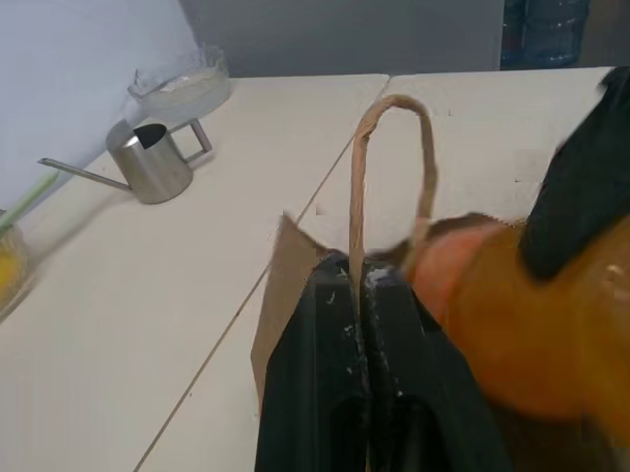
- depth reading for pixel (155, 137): 48 cm
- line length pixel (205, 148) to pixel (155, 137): 7 cm
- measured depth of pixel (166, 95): 65 cm
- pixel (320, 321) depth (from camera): 7 cm
